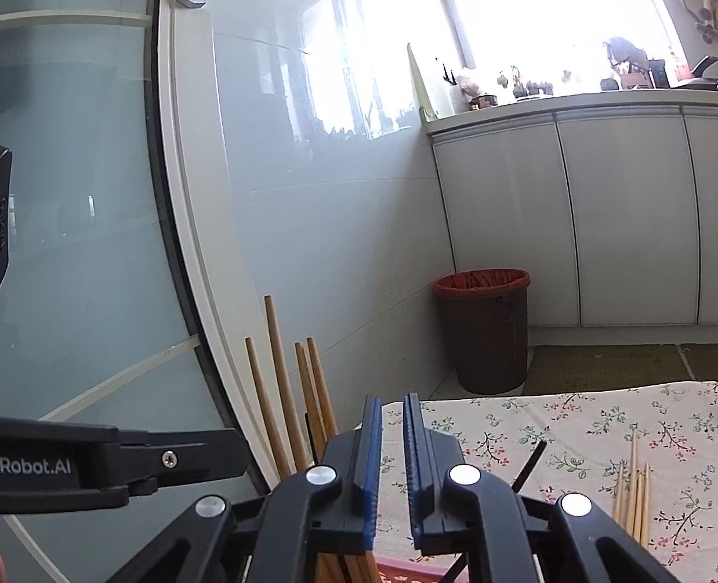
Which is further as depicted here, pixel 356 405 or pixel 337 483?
pixel 356 405

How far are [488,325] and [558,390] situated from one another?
0.261 m

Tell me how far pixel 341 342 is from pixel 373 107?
1.891 feet

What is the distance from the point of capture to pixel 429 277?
0.988 metres

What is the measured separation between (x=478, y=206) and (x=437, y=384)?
0.551 metres

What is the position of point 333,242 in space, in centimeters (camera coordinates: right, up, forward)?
(-4.8, 9.3, 67.4)

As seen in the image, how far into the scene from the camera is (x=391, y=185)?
2.803 feet

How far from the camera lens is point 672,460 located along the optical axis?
206 mm

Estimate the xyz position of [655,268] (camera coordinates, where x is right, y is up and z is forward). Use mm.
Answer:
(832, 85, 756)

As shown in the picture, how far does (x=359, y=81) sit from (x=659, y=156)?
824 millimetres

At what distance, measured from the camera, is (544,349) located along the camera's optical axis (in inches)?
40.00

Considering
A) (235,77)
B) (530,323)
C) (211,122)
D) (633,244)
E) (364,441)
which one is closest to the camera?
(364,441)

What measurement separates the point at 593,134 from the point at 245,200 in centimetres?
90.0

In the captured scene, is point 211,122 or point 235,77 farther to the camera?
point 235,77

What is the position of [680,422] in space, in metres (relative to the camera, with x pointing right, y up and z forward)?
(0.331, -0.130, 0.239)

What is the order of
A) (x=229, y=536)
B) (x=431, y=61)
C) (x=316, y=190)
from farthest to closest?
(x=431, y=61) → (x=316, y=190) → (x=229, y=536)

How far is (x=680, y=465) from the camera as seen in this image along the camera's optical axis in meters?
0.196

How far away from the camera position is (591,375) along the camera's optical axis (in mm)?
800

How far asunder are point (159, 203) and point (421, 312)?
0.747 metres

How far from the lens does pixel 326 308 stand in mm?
649

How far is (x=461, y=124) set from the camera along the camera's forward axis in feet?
3.188

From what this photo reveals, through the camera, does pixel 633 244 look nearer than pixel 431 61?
Yes

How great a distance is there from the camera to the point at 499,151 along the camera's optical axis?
941 mm
